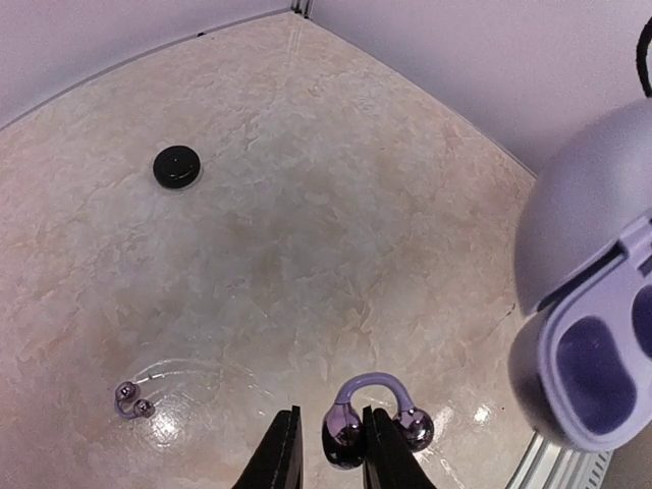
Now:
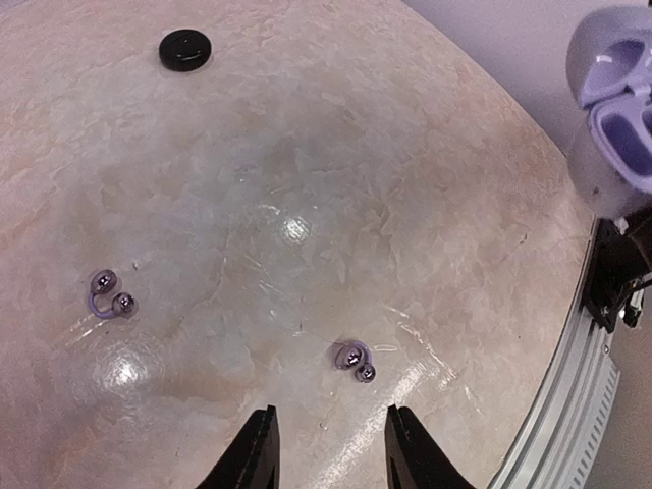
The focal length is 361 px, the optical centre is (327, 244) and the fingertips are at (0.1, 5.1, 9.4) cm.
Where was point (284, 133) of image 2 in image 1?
[270, 243]
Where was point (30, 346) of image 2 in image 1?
[71, 438]
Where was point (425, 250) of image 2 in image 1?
[404, 340]
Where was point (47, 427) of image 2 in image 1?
out of view
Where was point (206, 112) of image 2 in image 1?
[199, 229]
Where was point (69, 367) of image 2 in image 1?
[104, 455]
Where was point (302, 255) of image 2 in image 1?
[288, 358]
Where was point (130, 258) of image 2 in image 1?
[146, 369]
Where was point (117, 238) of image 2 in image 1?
[133, 352]
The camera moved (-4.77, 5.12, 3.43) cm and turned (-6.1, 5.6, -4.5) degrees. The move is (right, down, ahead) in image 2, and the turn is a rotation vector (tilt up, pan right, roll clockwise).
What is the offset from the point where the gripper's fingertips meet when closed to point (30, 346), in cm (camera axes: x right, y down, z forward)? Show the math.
Match in image 1: (71, 438)
Lens distortion: too large to triangulate
Estimated depth ≈ 16.1 cm
Right of the camera ≈ -18.1 cm
Down from the camera ≈ 6.2 cm
From the fingertips = (right, down, depth) − fingertips = (-18.1, 6.2, 16.1) − (0.1, 5.1, 9.4) = (-18.2, 1.1, 6.7) cm
Is that point where the fingertips would close? no
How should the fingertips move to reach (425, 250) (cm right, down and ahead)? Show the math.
Match in image 1: (404, 340)
Lens distortion: small
With the camera's turn undone = (404, 340) rotated by (6.1, -5.6, 4.5) degrees = (360, 303)
Shift in x = 360 − 425 = -65 px
Pixels from centre = 360 − 327 = 33 px
Depth = (focal length × move right − pixels from centre × move ahead) / shift = (361 × (-4.77) − 33 × 3.43) / (-65) = (-1721.97 − 113.19) / (-65) = -1835.16 / (-65) = 28.2 cm
Right of the camera ≈ 7.9 cm
Down from the camera ≈ 0.4 cm
From the fingertips = (right, down, depth) − fingertips = (7.9, 0.4, 28.2) − (0.1, 5.1, 9.4) = (7.8, -4.7, 18.8) cm
Is that point where the fingertips would close? no
